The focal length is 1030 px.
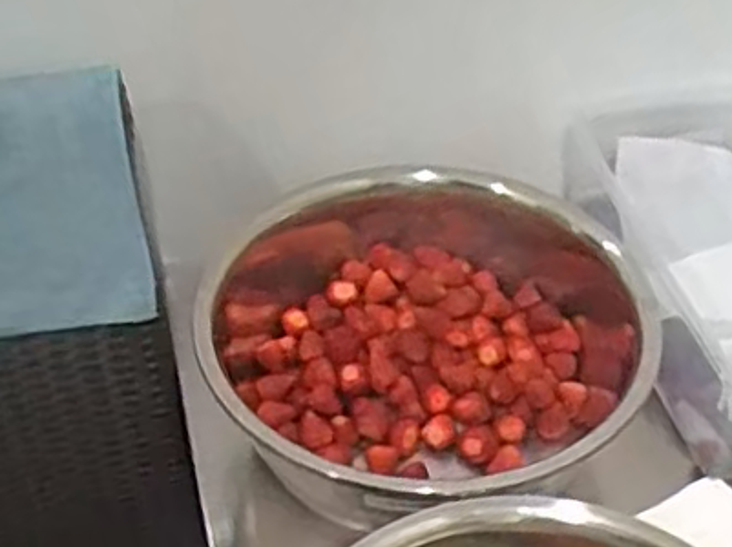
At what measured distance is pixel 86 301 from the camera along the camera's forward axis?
0.78 m

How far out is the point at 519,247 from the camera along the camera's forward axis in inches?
33.11

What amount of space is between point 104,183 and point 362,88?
231 mm

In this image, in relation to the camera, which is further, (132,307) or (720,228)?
(720,228)

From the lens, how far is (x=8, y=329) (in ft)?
2.51

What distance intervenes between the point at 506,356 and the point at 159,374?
0.28 m

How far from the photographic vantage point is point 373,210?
0.84 metres

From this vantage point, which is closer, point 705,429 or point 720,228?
point 705,429

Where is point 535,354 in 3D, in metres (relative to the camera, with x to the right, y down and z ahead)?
(0.136, 0.065, 0.815)

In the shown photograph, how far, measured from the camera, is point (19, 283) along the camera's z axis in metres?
0.76

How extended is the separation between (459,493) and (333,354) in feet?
0.72

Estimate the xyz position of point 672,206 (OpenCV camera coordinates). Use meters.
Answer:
(0.269, -0.058, 0.896)

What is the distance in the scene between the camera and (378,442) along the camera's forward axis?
78.5cm

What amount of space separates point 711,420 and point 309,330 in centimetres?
31.8

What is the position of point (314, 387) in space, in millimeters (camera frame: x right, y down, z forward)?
(-40, 89, 802)

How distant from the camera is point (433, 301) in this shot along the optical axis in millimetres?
833

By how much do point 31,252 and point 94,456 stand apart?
0.22 m

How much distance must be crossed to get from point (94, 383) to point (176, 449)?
10.2cm

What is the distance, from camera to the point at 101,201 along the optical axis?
761 millimetres

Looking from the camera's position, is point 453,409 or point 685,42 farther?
point 685,42

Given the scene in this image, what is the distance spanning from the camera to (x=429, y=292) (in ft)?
2.74
